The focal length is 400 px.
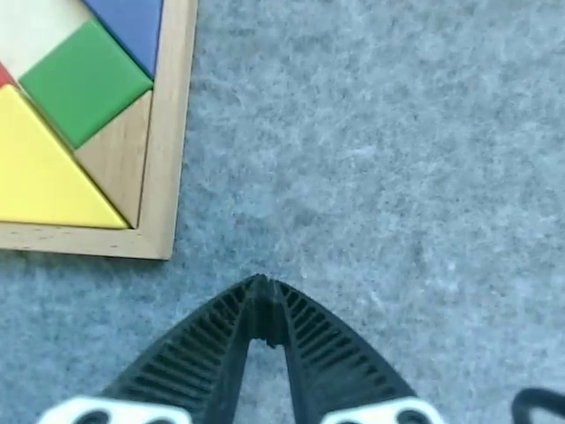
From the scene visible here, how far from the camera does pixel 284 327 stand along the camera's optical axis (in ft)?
0.34

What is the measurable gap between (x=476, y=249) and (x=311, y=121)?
72 mm

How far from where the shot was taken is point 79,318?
13.6cm

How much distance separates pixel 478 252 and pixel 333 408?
0.271 ft

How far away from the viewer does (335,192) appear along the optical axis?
0.14 meters

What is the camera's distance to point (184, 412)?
0.08m

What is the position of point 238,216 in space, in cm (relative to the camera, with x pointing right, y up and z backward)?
(-1.9, -0.2, -13.9)

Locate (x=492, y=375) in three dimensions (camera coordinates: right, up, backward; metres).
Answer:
(0.064, -0.053, -0.129)

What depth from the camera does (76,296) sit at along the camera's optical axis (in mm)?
138

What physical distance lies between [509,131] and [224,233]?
105 millimetres

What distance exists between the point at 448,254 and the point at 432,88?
59 millimetres

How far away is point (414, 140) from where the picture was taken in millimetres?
140

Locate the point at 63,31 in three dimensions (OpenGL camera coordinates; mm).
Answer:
(-86, 68, -149)

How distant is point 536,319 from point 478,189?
0.152ft

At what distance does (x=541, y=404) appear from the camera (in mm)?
125

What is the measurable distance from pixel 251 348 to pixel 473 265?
0.260ft

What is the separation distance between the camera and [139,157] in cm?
13.5

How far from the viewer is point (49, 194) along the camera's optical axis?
0.13m
